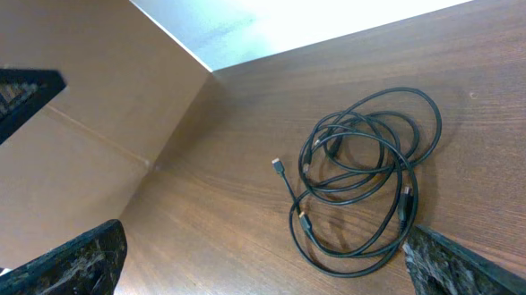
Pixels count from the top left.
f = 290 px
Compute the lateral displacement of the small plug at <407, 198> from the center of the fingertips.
16.4cm right

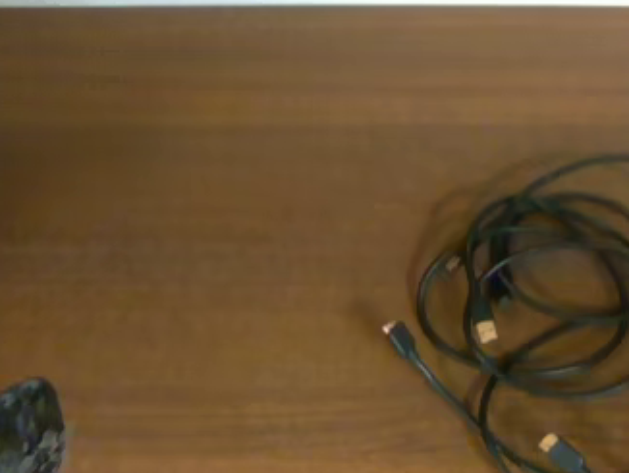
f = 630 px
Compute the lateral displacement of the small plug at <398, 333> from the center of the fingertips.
1.6cm right

